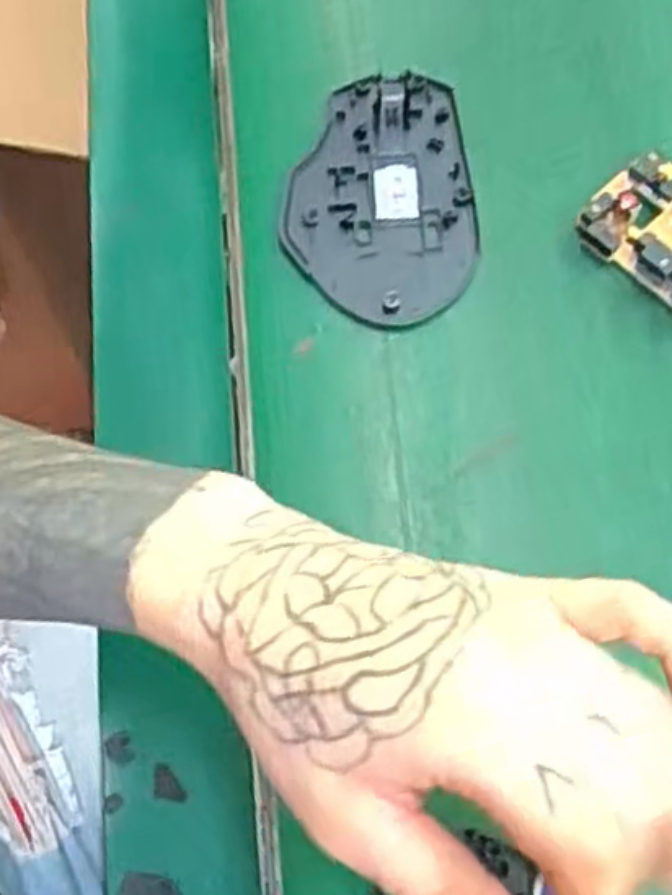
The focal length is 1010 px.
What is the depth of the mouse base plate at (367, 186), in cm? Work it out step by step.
Opposite edges: (380, 75), (380, 330)
Actual size ≈ 9.9 cm
Size in the image = 330 - 75 = 255 px
Depth = focal length * actual size / size in the image = 1010 * 9.9 / 255 = 39.2 cm
